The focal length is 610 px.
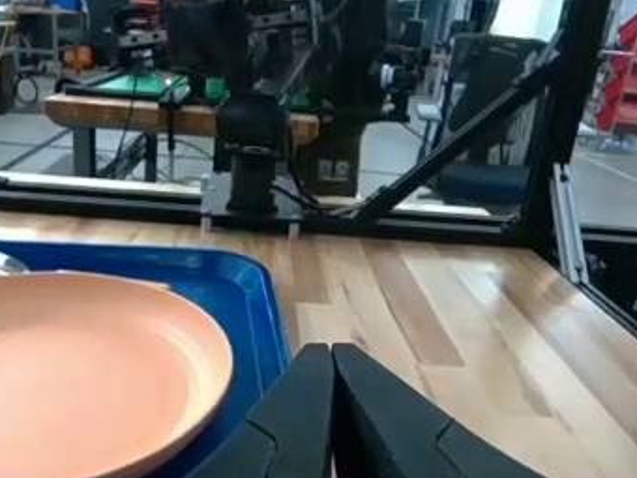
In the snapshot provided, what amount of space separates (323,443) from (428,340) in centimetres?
47.8

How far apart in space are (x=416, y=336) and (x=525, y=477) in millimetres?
484

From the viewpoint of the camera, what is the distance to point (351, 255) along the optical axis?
711 mm

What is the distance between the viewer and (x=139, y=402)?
384 mm

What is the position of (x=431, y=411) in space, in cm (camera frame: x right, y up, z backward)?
(1.4, -2.2, -7.8)

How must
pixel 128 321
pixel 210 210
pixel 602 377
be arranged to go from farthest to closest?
pixel 210 210
pixel 602 377
pixel 128 321

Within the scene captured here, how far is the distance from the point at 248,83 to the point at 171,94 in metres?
1.166

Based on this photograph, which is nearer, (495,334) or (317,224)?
(495,334)

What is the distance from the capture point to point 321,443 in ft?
0.223

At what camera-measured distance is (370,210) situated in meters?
0.777

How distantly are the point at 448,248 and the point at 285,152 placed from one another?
235 mm

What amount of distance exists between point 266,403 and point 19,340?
1.362ft

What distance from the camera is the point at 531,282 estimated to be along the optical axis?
2.270 ft

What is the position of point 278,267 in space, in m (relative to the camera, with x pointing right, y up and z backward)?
(-0.044, -0.031, -0.655)

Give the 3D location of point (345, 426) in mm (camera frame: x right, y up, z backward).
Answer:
(4, -27, -87)

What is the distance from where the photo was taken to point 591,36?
28.56 inches

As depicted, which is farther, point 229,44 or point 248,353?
point 229,44

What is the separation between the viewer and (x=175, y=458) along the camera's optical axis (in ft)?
1.142

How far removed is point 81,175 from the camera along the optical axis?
1.794 meters

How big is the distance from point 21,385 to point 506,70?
2.872 meters

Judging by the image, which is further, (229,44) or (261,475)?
(229,44)

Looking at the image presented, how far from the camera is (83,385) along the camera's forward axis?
0.394 metres

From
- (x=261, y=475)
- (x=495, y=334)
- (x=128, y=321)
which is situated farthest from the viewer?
(x=495, y=334)
